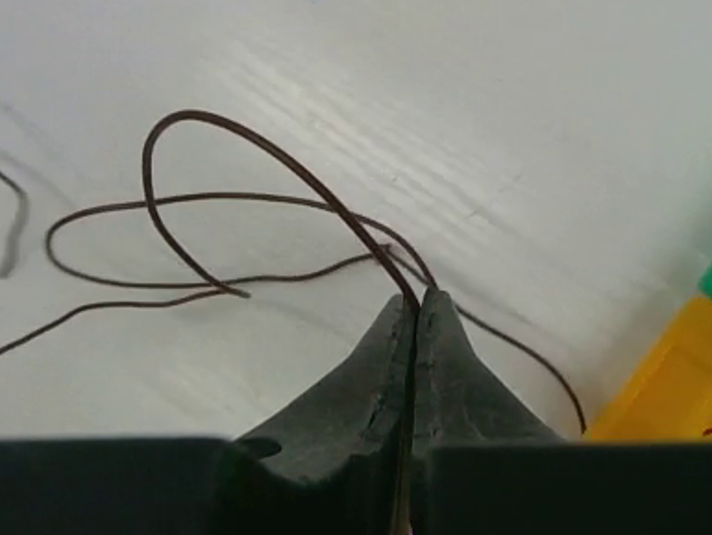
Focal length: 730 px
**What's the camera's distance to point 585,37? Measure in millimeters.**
around 242 millimeters

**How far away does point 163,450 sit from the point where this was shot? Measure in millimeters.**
around 36 millimeters

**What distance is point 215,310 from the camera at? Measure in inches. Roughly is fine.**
around 11 inches

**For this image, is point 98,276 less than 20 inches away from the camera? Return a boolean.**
true

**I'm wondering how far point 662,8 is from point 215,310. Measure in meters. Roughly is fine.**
around 0.19 meters

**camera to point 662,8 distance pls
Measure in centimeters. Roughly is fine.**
around 24 centimeters

